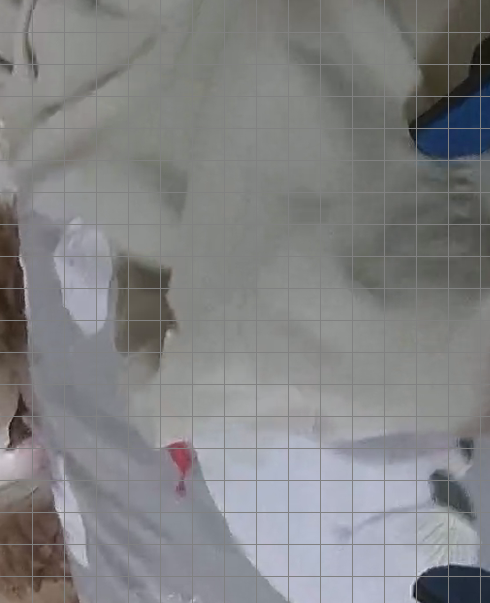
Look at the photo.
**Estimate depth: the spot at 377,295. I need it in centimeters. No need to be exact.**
about 11cm

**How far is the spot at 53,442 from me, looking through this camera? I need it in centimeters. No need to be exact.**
about 32cm

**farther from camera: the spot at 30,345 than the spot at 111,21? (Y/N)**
Y

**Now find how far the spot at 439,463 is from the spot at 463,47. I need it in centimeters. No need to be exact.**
about 11cm

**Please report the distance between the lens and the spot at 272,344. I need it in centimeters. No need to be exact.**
about 12cm

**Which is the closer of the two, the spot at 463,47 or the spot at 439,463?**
the spot at 463,47

